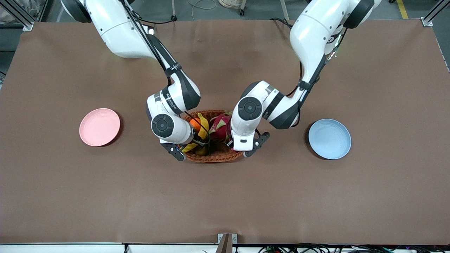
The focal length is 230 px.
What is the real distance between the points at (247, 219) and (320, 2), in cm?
83.3
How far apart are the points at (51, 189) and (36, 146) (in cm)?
24.3
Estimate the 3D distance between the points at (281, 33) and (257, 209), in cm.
97.7
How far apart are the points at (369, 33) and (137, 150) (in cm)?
142.7
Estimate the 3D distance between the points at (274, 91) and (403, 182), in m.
0.803
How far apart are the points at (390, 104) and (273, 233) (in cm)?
86.8
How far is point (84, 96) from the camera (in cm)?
121.2
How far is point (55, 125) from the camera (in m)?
1.157
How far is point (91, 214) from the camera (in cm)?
100.7
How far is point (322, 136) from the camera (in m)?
1.109
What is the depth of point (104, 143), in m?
1.118
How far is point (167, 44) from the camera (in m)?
1.327
